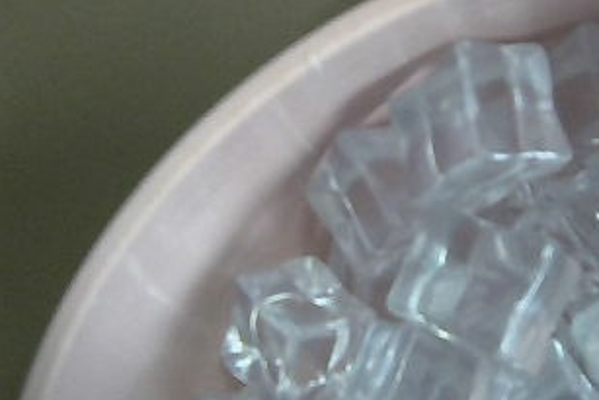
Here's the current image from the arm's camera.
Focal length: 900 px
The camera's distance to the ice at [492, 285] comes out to 6.1 inches.
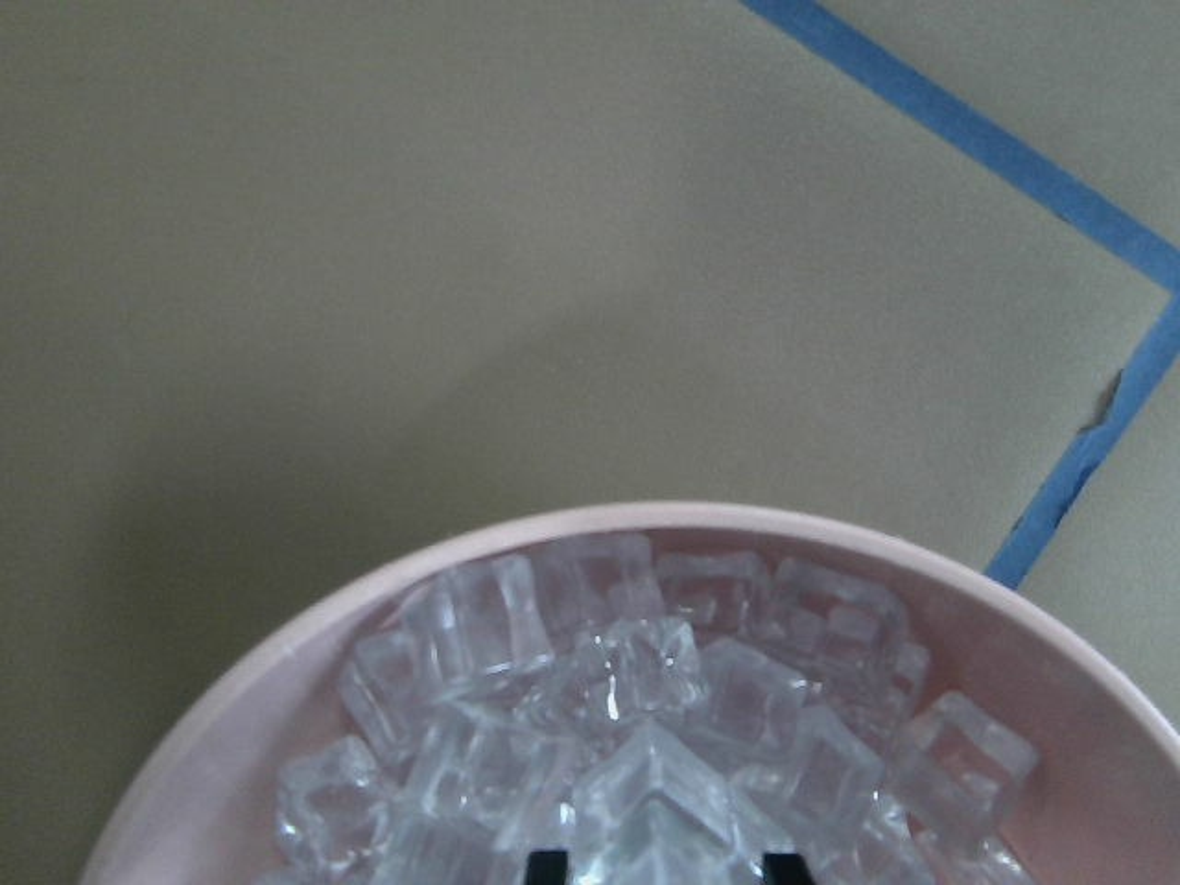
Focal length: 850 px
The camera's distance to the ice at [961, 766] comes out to 7.2 inches.
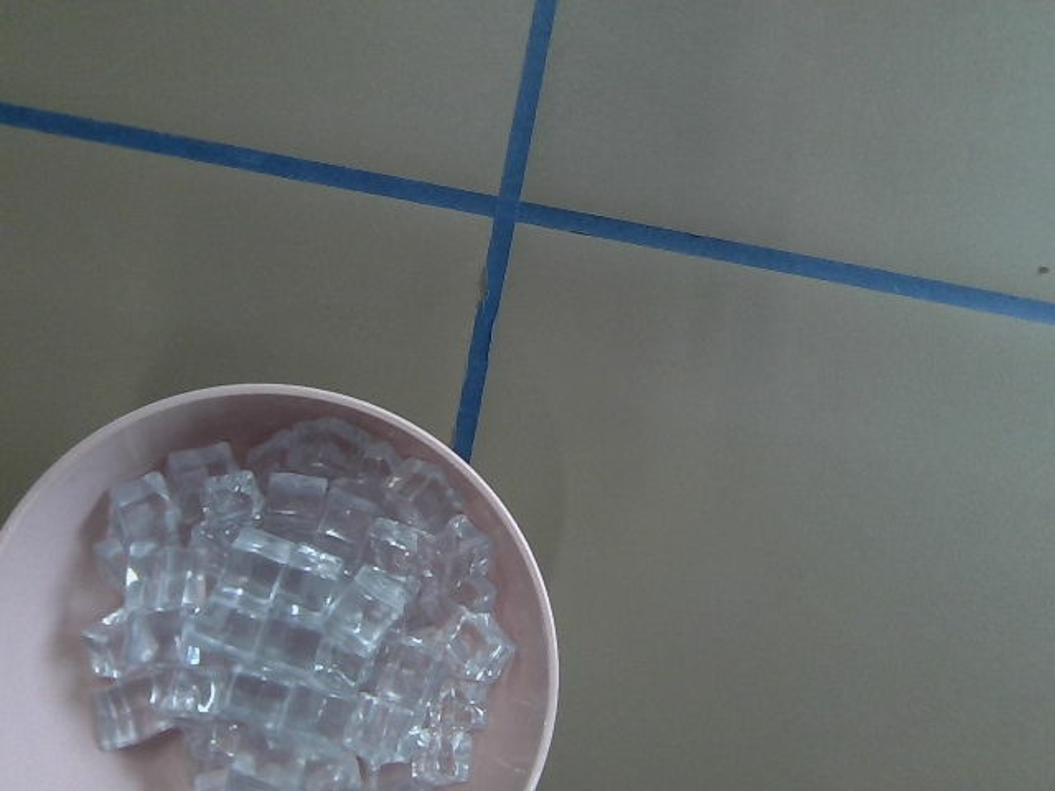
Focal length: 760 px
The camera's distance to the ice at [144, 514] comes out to 11.6 inches.
